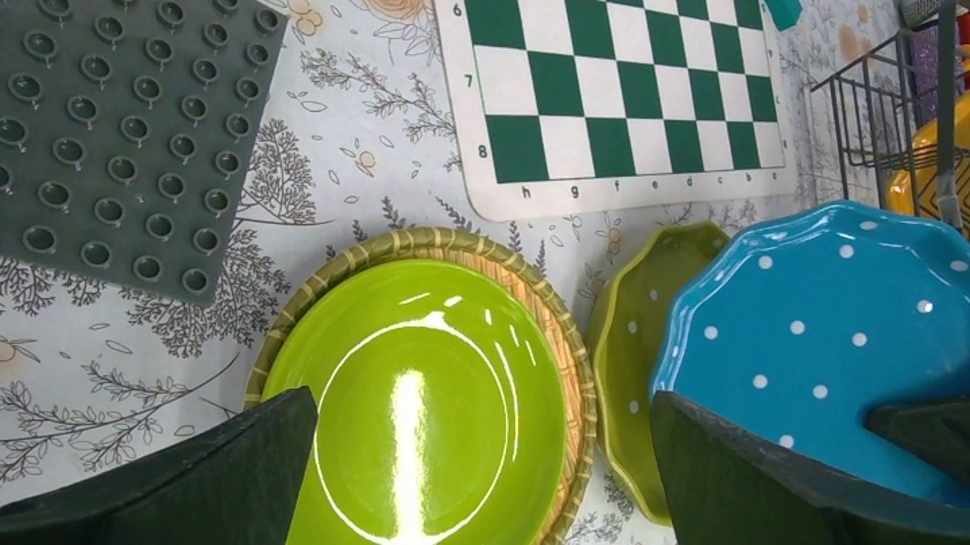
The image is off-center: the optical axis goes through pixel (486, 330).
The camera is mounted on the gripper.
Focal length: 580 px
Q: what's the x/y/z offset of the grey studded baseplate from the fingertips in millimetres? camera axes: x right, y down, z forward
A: (-136, -98, 50)
